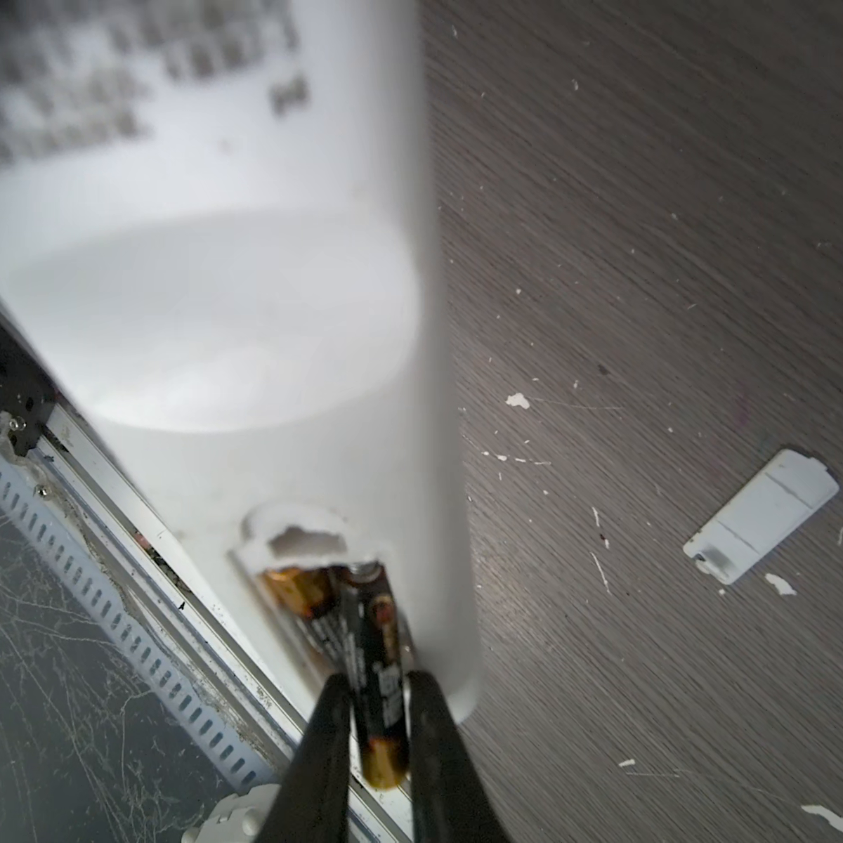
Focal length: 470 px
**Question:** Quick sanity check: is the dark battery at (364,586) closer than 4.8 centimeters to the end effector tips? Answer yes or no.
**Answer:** yes

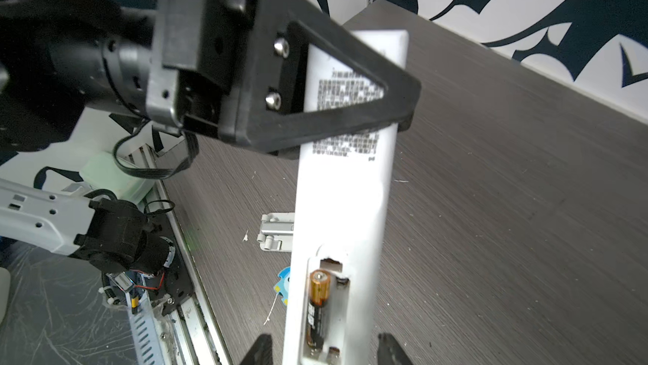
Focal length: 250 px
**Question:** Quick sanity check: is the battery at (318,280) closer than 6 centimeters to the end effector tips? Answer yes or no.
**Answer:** yes

